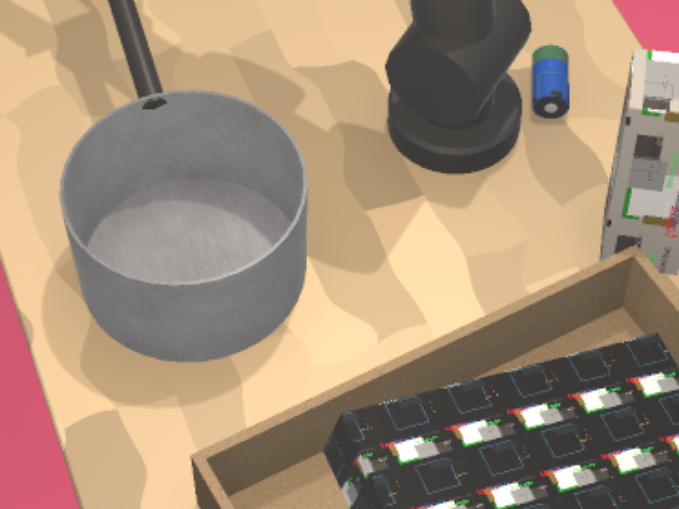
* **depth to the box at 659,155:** 1.43 m.
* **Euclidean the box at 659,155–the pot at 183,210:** 0.42 m.
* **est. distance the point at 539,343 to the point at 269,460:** 0.25 m.
